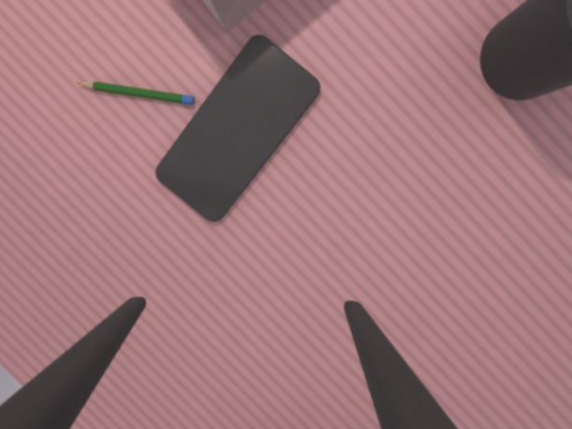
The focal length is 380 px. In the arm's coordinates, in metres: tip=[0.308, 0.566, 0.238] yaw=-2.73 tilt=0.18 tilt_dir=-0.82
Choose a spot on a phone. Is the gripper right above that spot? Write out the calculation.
Phone: pixel (238, 128)
Going straight down, the gripper lands at: (278, 225)
Gap right in the picture ≈ -0.037 m
Gap up in the picture ≈ 0.086 m
Picture right, in the arm's axes = (cos(yaw), sin(yaw)) = (cos(-2.73), sin(-2.73)) = (-0.916, -0.400)
Picture up, in the arm's axes = (-sin(yaw), cos(yaw)) = (0.400, -0.916)
Move = gap right * picture right + gap up * picture up = -0.037 * (-0.916, -0.400) + 0.086 * (0.400, -0.916) = (0.068, -0.064) m
Target = tip + move = (0.308, 0.566) + (0.068, -0.064) = (0.376, 0.502) m
Distance to move = sqrt(0.068^2 + (-0.064)^2) = 0.093 m
Lined up (within 0.02 m)? 0.093 >= 0.02, so no
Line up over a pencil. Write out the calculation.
Pencil: pixel (140, 93)
Going straight down, the gripper lands at: (278, 225)
Gap right in the picture ≈ -0.125 m
Gap up in the picture ≈ 0.117 m
Picture right, in the arm's axes = (cos(yaw), sin(yaw)) = (cos(-2.73), sin(-2.73)) = (-0.916, -0.400)
Picture up, in the arm's axes = (-sin(yaw), cos(yaw)) = (0.400, -0.916)
Move = gap right * picture right + gap up * picture up = -0.125 * (-0.916, -0.400) + 0.117 * (0.400, -0.916) = (0.161, -0.057) m
Target = tip + move = (0.308, 0.566) + (0.161, -0.057) = (0.469, 0.509) m
Distance to move = sqrt(0.161^2 + (-0.057)^2) = 0.171 m
Lined up to begin with (within 0.02 m)? 0.171 >= 0.02, so no
